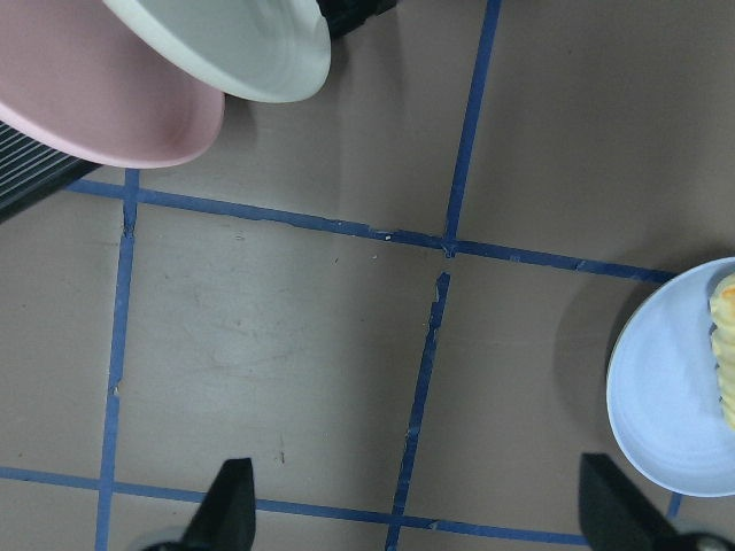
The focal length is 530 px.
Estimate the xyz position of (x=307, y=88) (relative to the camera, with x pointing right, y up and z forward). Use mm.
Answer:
(-37, 104, 296)

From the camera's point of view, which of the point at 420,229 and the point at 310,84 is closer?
the point at 310,84

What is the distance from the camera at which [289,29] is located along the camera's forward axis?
302 mm

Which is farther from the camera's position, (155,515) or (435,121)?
(155,515)

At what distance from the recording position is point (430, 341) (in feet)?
1.395

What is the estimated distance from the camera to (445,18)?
1.240ft

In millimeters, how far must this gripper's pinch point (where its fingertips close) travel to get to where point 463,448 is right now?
304

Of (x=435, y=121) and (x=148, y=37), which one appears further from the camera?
(x=435, y=121)

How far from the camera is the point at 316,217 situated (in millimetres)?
401

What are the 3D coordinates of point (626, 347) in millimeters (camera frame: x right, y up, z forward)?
(203, -58, 424)

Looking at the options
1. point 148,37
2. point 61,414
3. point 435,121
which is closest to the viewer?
point 148,37

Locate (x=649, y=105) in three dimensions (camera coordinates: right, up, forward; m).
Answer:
(0.207, 0.127, 0.396)

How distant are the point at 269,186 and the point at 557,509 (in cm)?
36.5

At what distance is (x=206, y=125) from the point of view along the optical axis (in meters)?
0.323

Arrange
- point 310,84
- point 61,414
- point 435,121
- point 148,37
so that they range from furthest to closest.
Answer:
point 61,414
point 435,121
point 310,84
point 148,37

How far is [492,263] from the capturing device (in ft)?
1.361

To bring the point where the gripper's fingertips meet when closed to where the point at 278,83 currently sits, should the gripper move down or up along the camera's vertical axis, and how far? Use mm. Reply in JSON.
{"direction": "up", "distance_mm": 159}

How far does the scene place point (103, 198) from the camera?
1.282 ft

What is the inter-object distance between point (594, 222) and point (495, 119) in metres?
0.111

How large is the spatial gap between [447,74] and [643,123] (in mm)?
154

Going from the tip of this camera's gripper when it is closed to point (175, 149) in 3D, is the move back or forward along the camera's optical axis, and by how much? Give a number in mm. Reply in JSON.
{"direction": "forward", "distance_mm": 139}

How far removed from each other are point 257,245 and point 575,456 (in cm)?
31.8

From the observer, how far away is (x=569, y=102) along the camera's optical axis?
39.3cm

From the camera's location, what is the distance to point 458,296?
1.374 feet

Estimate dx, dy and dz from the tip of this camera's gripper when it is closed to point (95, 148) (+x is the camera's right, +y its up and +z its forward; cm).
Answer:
(-14.8, 12.1, 10.1)

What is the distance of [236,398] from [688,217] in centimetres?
38.5

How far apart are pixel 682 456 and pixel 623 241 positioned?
0.639 ft
